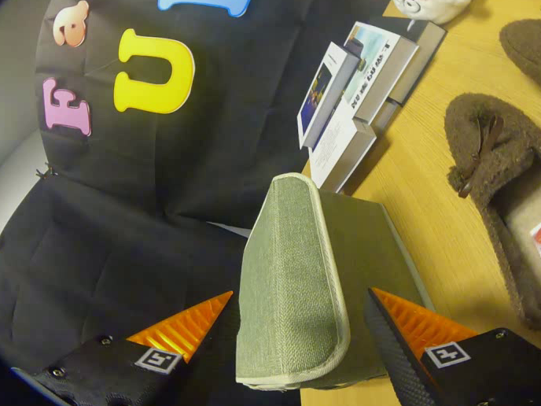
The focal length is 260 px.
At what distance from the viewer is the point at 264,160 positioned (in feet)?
2.981

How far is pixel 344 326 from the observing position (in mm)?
146

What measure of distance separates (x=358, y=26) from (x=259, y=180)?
2.286 feet

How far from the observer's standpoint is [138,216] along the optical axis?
1.006 m

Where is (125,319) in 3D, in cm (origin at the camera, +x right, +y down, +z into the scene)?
(-51.1, 45.7, 69.6)

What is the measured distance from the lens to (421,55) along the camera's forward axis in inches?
10.47

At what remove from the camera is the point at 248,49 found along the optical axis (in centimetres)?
63.1

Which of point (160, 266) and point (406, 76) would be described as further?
point (160, 266)

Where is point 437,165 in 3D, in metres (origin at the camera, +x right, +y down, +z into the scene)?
(0.203, -0.052, 0.266)

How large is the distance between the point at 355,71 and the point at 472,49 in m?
0.226

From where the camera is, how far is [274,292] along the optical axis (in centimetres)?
18.8

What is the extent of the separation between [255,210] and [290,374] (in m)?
0.972

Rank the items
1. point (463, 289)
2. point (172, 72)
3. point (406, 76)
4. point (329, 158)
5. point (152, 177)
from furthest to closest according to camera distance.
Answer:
point (152, 177) > point (172, 72) > point (329, 158) > point (406, 76) > point (463, 289)

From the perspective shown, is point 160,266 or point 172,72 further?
point 160,266

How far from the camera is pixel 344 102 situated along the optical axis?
1.347 ft

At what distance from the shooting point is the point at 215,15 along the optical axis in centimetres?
54.4

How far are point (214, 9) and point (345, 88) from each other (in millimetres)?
521

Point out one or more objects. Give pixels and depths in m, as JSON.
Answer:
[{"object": "bench", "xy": [420, 160], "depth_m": 0.297}, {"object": "grey-green storage box", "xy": [294, 278], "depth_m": 0.191}]
